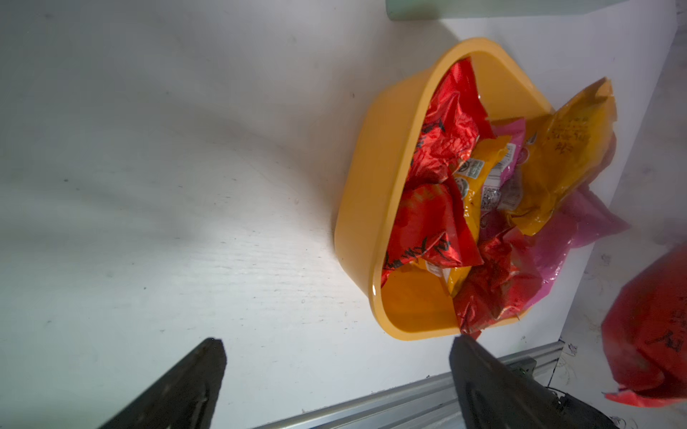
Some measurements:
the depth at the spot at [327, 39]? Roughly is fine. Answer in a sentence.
The distance between the lens and the spot at [327, 39] is 6 inches.
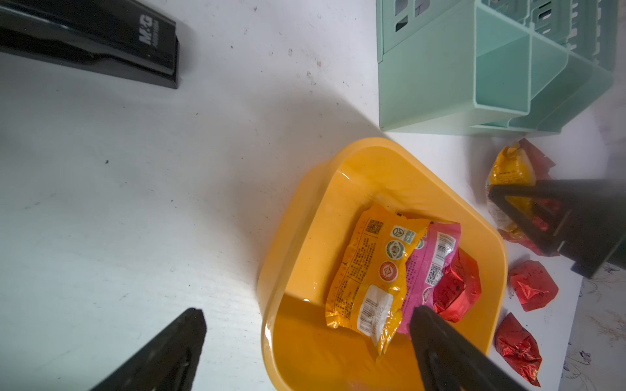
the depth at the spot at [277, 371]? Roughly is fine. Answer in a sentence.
The distance between the lens and the spot at [277, 371] is 5 inches.
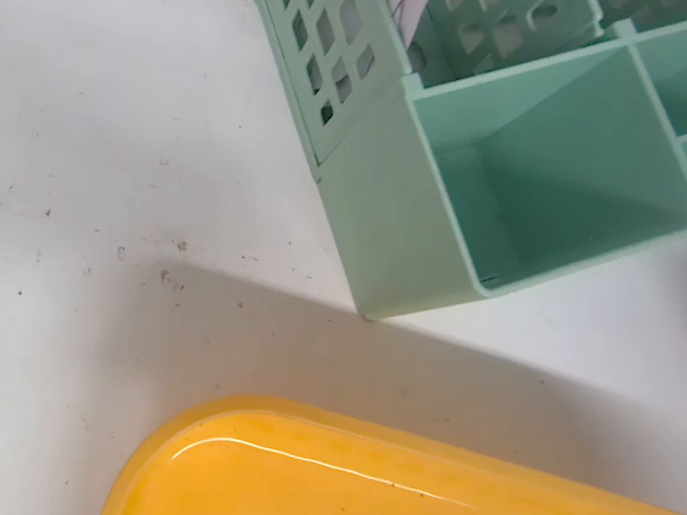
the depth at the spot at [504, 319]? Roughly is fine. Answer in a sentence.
The distance between the lens and the spot at [504, 319] is 11 inches.
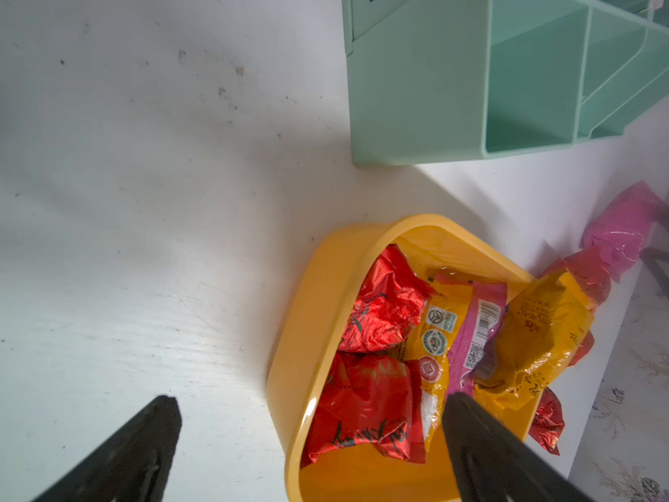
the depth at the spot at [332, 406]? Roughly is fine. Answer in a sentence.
The distance between the lens and the spot at [332, 406] is 7 inches.
